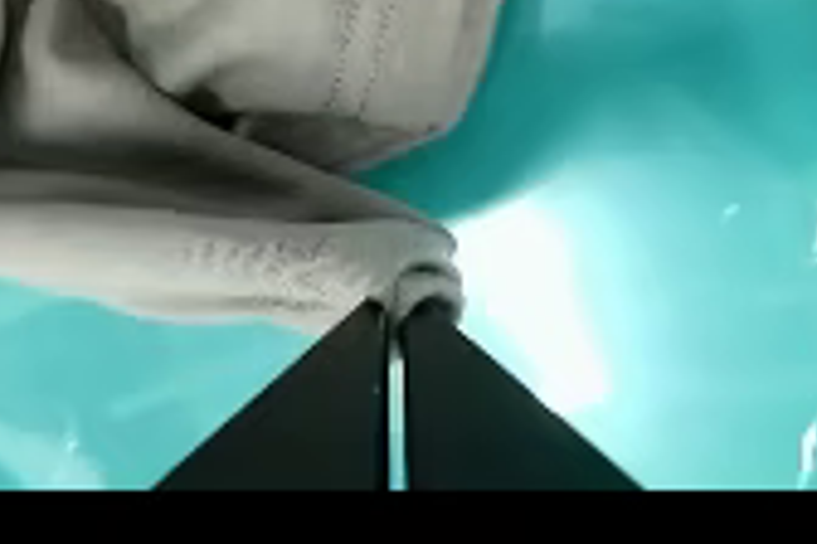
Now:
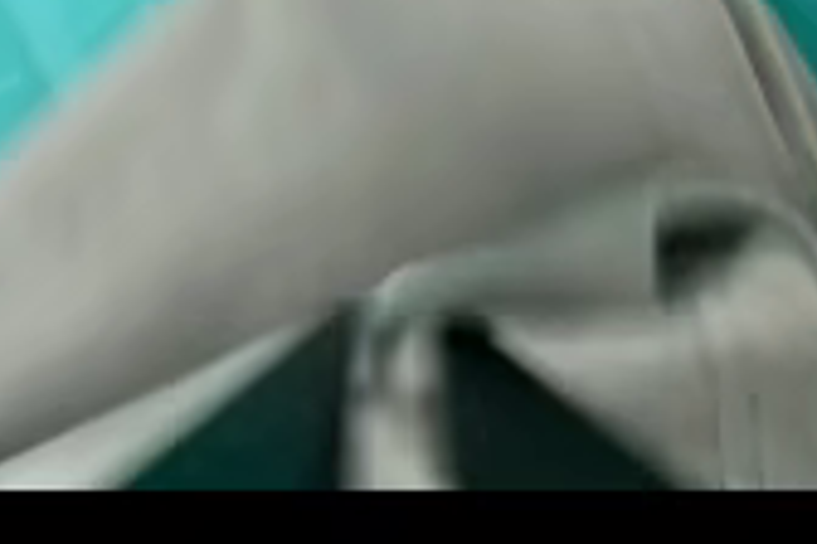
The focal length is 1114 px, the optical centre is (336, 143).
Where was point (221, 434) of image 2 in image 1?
on the gripper
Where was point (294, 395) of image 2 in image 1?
on the gripper
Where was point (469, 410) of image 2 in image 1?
on the gripper
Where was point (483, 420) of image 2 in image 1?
on the gripper
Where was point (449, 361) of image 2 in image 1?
on the gripper
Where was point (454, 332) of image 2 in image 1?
on the gripper
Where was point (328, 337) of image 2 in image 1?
on the gripper
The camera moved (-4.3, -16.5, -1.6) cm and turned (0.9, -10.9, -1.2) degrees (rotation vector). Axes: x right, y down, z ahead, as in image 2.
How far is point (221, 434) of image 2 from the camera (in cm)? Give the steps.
Same point in image 1: it moves with the camera, so can't triangulate
Depth by eye ≈ 11.8 cm
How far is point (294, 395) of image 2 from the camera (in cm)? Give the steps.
Same point in image 1: it moves with the camera, so can't triangulate
Depth by eye ≈ 12.7 cm
